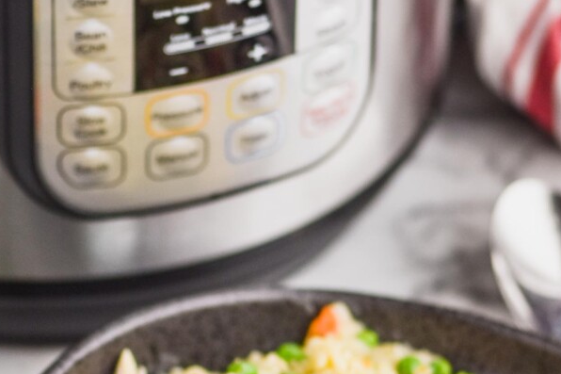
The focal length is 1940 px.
Operator: Depth reading at the spot at pixel <109, 206>?
[a] 1501mm
[b] 716mm
Robot: b
Operator: Depth reading at the saute button at <92, 168>?
[a] 327mm
[b] 704mm
[c] 151mm
[d] 1519mm
Robot: b
Operator: Depth reading at the control button at <91, 124>?
[a] 971mm
[b] 693mm
Robot: b
Operator: Depth reading at the spot at pixel <342, 95>?
[a] 161mm
[b] 735mm
[c] 443mm
[d] 267mm
Robot: b
Operator: Depth reading at the spot at pixel <412, 322>?
[a] 711mm
[b] 2657mm
[c] 1375mm
Robot: a
Operator: Depth reading at the spot at pixel <133, 254>?
[a] 731mm
[b] 465mm
Robot: a
